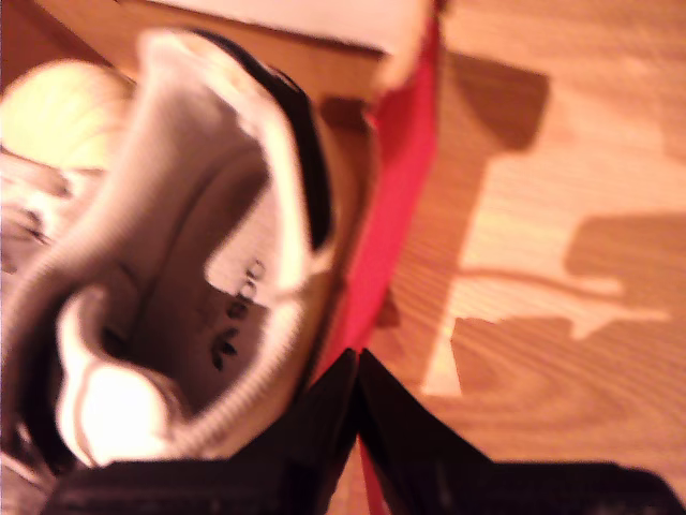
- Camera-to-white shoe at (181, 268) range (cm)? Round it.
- 20 cm
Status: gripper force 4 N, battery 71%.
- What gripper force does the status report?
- 4 N
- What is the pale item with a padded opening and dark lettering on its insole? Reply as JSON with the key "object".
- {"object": "shoe"}
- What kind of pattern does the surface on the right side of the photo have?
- Wood grain
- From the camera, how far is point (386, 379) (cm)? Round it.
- 11 cm
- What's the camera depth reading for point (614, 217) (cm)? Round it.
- 21 cm
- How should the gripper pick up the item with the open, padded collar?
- Pinch one side of the collar firmly and lift straight up so it clears the red edge.
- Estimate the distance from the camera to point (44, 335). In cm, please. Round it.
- 14 cm
